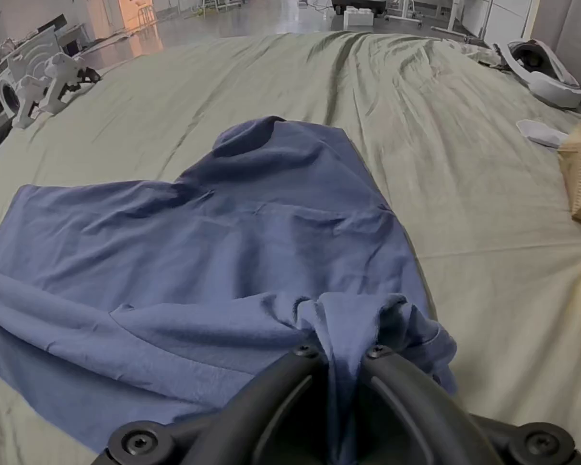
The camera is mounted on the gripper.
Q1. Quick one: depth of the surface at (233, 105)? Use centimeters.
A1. 40.0cm

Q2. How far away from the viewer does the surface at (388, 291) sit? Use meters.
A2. 0.199m

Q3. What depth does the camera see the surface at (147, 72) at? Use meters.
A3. 0.602m

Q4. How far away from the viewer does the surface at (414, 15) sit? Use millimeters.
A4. 2767mm

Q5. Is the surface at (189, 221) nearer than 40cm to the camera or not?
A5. Yes

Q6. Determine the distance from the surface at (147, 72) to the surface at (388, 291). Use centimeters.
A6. 77.9cm

